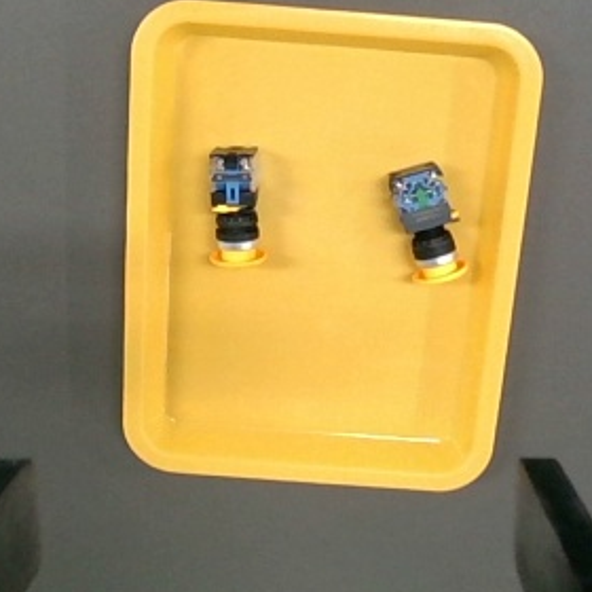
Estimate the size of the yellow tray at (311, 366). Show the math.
Physical size ≈ 33.0 cm
Edges: (305, 479), (341, 13)
Apparent size = √((341 - 305)² + (479 - 13)²) = 467 px
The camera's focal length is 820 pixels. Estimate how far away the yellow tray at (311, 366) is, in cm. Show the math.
Depth = focal length · physical size / apparent size = 820 · 33.0 / 467 = 57.9 cm
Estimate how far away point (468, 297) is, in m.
0.582
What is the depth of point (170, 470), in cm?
59.5
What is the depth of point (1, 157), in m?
0.570
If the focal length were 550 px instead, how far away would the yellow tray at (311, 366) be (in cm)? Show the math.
Depth = focal length · physical size / apparent size = 550 · 33.0 / 467 = 38.9 cm
